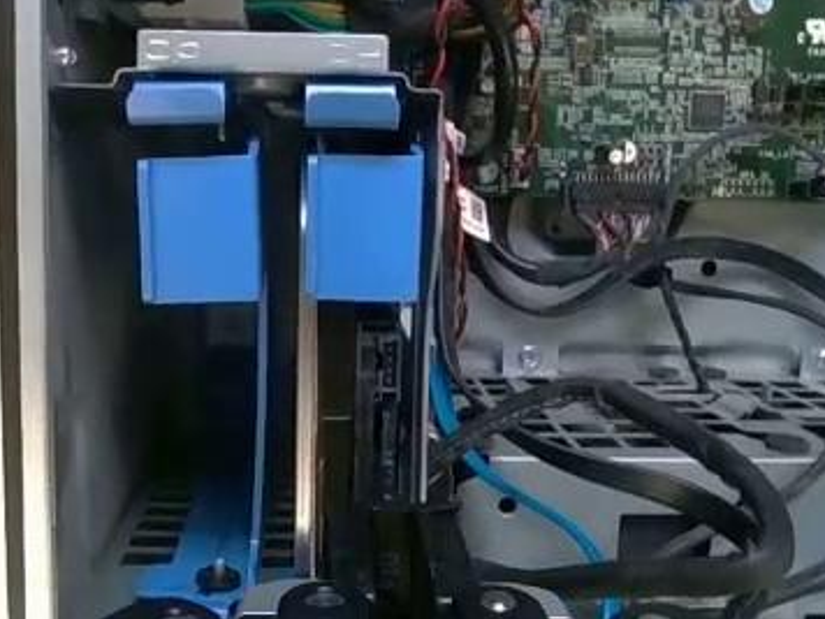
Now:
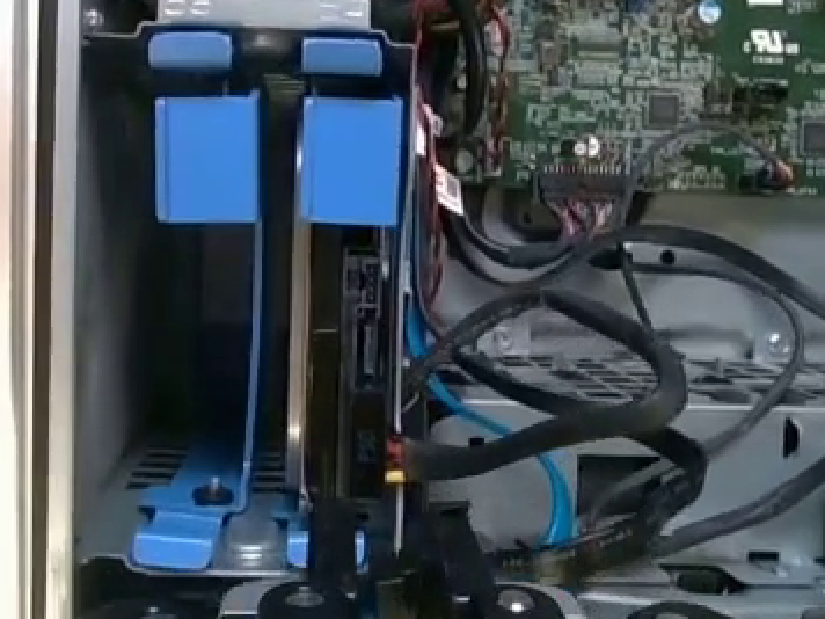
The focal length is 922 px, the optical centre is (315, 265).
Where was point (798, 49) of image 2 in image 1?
out of view
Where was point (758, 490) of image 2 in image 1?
[819, 553]
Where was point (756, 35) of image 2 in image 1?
[812, 25]
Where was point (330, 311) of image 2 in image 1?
[342, 397]
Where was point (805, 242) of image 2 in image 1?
out of view
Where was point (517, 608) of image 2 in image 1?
on the gripper
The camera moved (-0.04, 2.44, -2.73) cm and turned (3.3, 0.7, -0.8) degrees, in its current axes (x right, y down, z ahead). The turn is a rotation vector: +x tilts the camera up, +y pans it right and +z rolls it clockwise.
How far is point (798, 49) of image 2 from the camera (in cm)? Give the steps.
Same point in image 1: out of view, so can't triangulate
Depth: about 33.4 cm
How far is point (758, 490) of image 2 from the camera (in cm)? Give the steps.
Same point in image 1: (819, 553)
Lens distortion: small
With the camera's turn undone = (819, 553) rotated by (-3.3, -0.7, 0.8) degrees = (810, 617)
Disparity in y = 617 - 490 = 127 px
Pixels from centre = 617 - 265 = 352 px
Depth = (focal length * move down - pixels from centre * move ahead) / disparity = (922 * 2.44 - 352 * (-2.73)) / 127 = (2249.68 - (-960.96)) / 127 = 3210.64 / 127 = 25.3 cm
